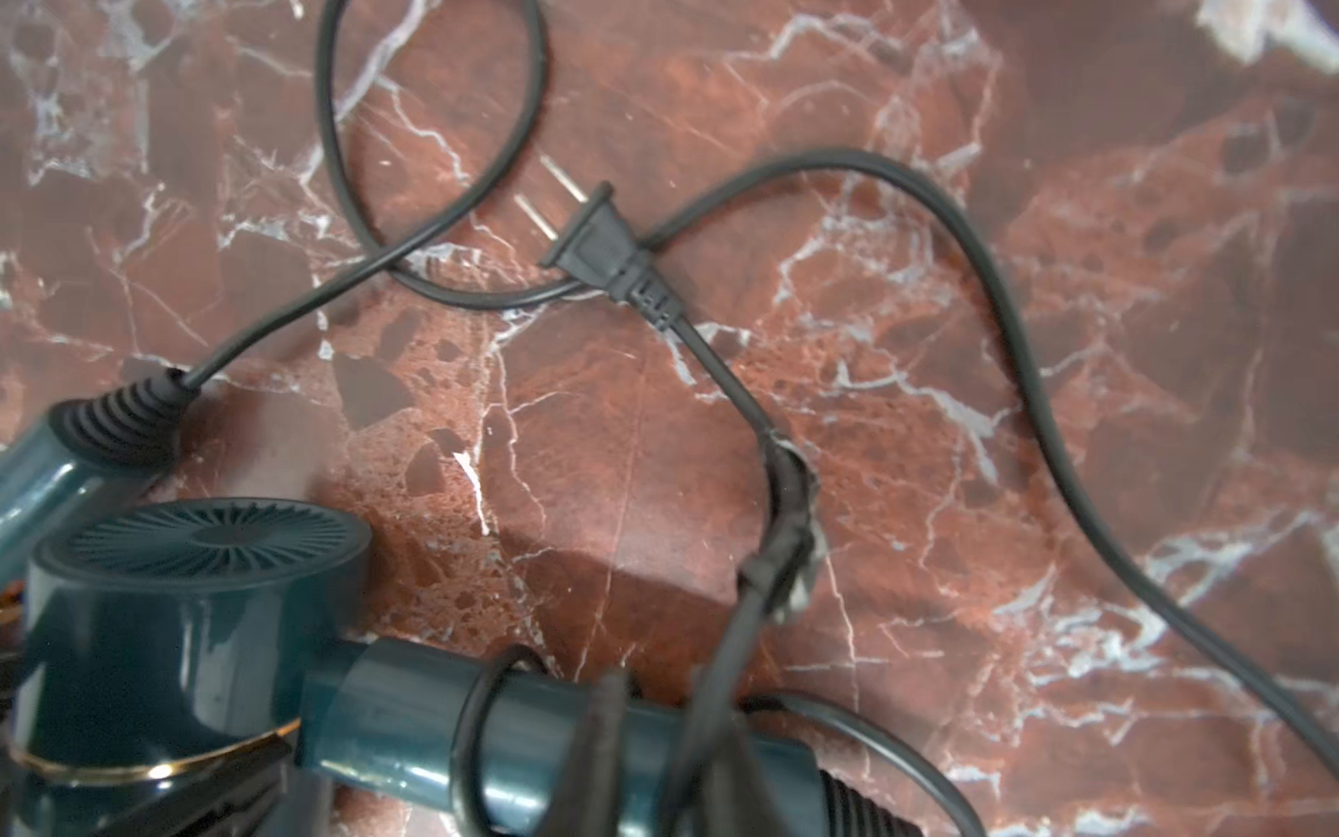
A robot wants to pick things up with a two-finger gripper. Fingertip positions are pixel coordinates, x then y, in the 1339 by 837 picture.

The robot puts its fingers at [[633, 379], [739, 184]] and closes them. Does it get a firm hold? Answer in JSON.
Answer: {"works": false, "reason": "slips"}

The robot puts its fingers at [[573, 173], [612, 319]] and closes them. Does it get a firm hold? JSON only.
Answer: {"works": false, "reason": "slips"}

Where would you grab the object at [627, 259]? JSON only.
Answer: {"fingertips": [[577, 341], [672, 169]]}

